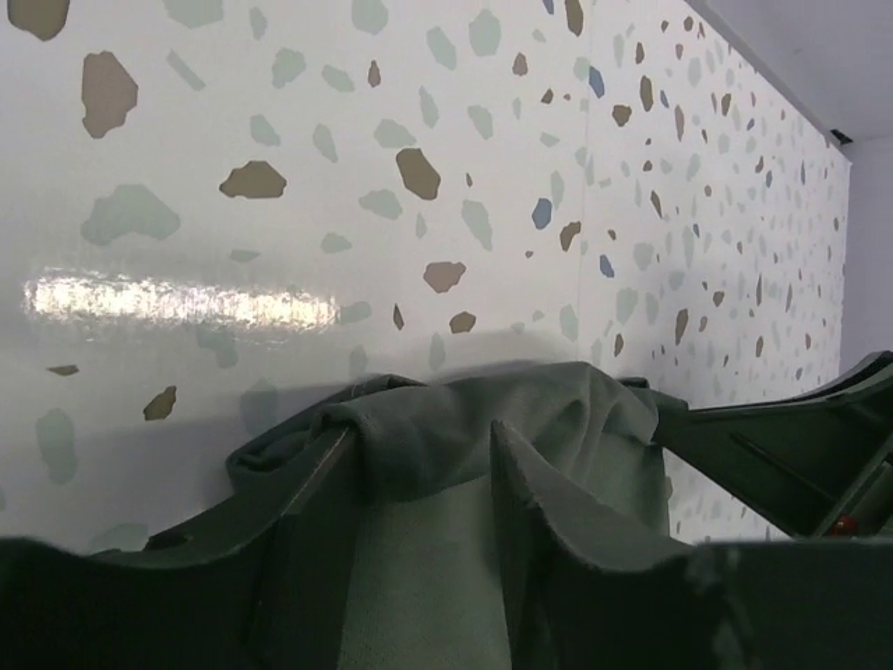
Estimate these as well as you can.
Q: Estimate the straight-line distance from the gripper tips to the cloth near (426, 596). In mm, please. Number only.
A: 77
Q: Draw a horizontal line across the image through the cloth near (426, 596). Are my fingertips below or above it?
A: above
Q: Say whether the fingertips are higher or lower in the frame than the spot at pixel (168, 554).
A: higher
